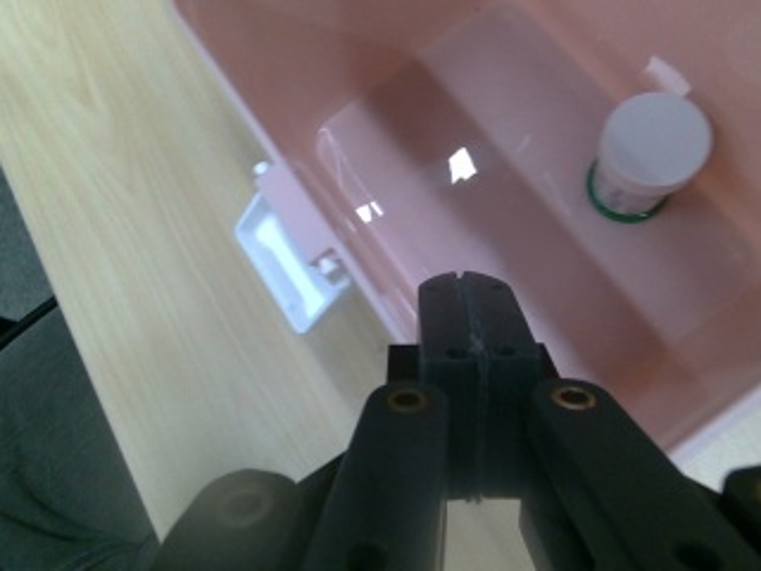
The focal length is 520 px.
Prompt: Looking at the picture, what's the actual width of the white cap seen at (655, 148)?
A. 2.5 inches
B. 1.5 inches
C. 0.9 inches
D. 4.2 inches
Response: B

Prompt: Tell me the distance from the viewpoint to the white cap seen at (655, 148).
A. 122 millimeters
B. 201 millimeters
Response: B

